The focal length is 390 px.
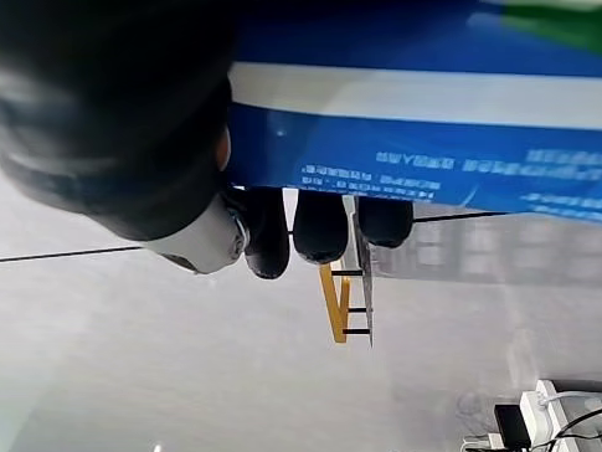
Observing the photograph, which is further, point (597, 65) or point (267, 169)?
point (267, 169)

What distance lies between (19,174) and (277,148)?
4.9 centimetres

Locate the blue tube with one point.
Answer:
(468, 124)

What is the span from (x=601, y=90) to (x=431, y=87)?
0.081ft

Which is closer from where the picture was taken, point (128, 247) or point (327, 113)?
point (327, 113)

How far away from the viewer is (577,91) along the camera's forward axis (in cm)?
6.3

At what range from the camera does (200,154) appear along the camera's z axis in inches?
3.06

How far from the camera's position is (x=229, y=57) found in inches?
2.95

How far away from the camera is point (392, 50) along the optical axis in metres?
0.069

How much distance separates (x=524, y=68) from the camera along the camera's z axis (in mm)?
65

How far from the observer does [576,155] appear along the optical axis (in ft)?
0.220

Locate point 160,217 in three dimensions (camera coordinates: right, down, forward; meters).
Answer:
(-0.030, -0.002, 0.081)

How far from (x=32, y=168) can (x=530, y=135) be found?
0.086m

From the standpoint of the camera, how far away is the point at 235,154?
87 millimetres

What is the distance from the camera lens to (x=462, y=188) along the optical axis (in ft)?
0.245

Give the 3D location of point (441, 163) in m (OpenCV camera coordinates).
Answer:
(0.025, -0.011, 0.073)

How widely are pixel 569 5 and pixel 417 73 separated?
2.4cm
